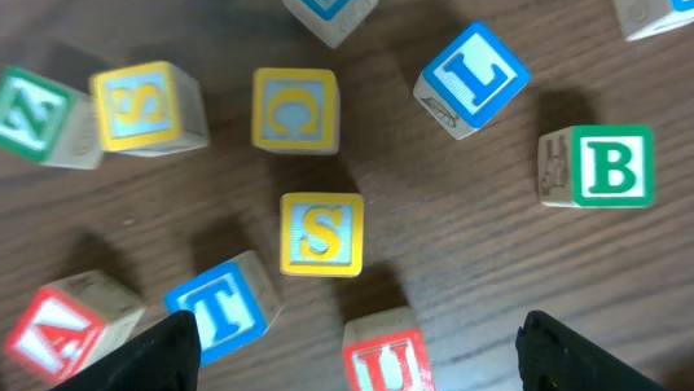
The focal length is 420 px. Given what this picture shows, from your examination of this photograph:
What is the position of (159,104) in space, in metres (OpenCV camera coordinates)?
(-0.070, -0.034, 0.158)

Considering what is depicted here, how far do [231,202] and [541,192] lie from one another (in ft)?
0.44

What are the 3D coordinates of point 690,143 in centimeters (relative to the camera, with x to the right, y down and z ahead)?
(15.2, -2.3, 18.0)

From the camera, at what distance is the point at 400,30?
18.4 centimetres

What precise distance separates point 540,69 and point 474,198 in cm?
6.4

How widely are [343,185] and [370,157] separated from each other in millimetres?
17

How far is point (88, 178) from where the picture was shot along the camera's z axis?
19.0cm

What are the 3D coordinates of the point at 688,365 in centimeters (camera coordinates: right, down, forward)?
(14.9, 7.4, 18.0)

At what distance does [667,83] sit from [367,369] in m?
0.18

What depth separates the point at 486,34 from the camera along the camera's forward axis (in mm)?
153

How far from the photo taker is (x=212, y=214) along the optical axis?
188mm

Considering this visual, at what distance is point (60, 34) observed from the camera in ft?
0.62

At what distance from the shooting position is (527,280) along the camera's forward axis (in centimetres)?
18.3

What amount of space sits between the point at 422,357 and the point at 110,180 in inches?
6.02

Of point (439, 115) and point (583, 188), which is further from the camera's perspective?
point (439, 115)

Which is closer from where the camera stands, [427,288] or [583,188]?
[583,188]

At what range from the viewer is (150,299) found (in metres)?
0.19

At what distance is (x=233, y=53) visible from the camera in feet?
0.61

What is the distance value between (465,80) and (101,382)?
5.50 inches

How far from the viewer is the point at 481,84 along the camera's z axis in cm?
15.3

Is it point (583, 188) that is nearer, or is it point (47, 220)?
point (583, 188)
